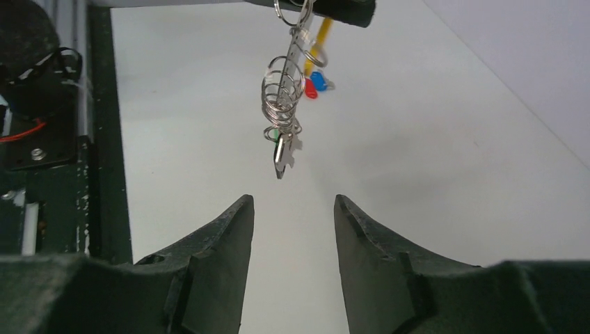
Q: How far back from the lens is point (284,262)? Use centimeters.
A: 33.7 centimeters
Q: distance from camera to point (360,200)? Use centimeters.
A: 39.7 centimeters
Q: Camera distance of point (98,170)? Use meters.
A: 0.370 meters
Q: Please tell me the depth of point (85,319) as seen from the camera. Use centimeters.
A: 3.4 centimeters
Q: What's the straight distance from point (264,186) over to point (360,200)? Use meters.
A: 0.127 meters
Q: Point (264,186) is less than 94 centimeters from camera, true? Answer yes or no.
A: Yes
